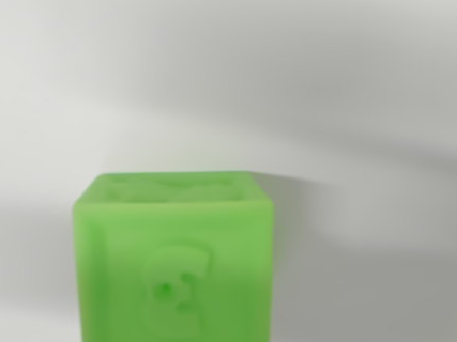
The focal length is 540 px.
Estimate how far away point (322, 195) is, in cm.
19.3
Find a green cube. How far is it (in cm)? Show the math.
Position in the image: (174, 245)
Edge pixels: (79, 279), (271, 277)
Apparent size = √((271 - 79)² + (279 - 277)²) = 192 px
Actual size ≈ 5.2 cm
Depth = focal length · actual size / apparent size = 540 · 5.2 / 192 = 14.6 cm
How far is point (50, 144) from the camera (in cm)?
19.0
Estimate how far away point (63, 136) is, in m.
0.189
